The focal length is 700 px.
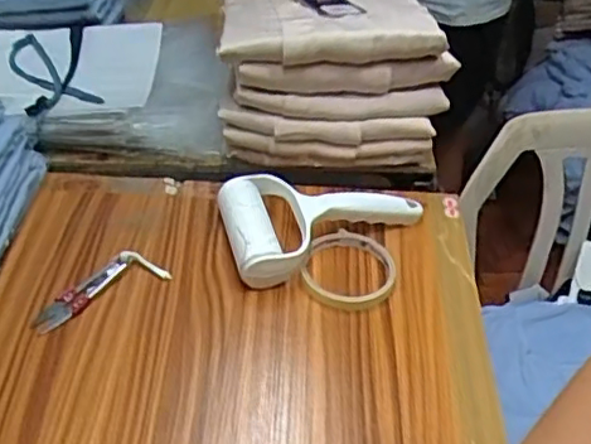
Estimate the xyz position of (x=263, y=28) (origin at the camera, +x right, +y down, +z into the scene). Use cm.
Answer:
(-3.0, -18.4, 66.8)

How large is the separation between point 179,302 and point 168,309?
1.3 centimetres

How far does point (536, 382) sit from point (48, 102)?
789mm

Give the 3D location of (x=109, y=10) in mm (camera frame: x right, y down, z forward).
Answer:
(-248, -281, 926)

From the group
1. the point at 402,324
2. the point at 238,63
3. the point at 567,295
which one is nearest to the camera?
the point at 402,324

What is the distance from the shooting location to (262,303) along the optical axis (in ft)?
2.053

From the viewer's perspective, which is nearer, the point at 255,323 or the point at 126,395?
the point at 126,395

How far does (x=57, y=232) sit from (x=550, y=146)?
0.733 meters

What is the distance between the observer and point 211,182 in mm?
740

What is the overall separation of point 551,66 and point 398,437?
1.534 metres

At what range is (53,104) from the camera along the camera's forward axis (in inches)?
29.61

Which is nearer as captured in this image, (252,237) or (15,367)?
(15,367)

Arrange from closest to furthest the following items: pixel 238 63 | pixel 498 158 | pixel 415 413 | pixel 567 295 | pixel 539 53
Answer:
pixel 415 413 → pixel 238 63 → pixel 498 158 → pixel 567 295 → pixel 539 53

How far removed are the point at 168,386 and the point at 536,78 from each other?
1.587 metres

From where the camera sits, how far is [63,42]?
899mm

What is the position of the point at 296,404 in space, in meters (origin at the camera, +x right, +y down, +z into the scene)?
(0.001, 0.140, 0.541)

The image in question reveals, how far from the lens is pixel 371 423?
52.9cm

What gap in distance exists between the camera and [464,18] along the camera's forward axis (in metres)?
1.383

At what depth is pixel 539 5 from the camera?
1.998 meters

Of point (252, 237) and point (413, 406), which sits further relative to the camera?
point (252, 237)

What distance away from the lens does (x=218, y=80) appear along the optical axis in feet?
2.668

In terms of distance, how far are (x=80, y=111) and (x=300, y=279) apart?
31.4cm

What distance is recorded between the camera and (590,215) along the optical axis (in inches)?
43.72
